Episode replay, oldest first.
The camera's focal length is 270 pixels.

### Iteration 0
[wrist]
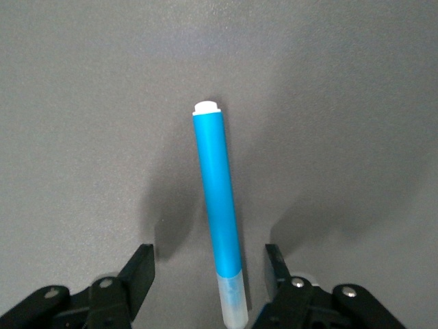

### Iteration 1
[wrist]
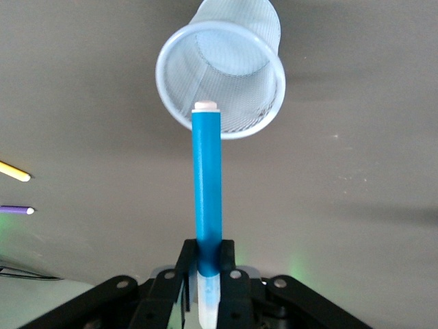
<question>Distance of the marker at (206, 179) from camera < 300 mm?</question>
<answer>Yes</answer>
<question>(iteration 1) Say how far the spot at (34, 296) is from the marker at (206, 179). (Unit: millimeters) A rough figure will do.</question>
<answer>The estimated distance from the marker at (206, 179) to the spot at (34, 296) is 1157 mm.</answer>
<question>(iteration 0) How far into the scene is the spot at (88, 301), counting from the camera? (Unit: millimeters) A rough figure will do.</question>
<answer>The distance between the lens and the spot at (88, 301) is 106 mm.</answer>
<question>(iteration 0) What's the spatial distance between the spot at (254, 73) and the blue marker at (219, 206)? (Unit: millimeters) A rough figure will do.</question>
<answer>The estimated distance from the blue marker at (219, 206) to the spot at (254, 73) is 74 mm.</answer>
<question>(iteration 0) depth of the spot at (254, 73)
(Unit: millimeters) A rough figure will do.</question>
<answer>The distance from the camera to the spot at (254, 73) is 144 mm.</answer>
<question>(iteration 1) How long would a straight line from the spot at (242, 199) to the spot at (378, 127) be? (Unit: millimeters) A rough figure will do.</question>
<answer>The spot at (242, 199) and the spot at (378, 127) sit about 219 mm from each other.</answer>
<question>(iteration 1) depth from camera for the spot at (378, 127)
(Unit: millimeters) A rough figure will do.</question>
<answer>The spot at (378, 127) lies at roughly 291 mm from the camera.</answer>
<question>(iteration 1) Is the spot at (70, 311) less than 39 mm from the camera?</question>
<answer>No</answer>
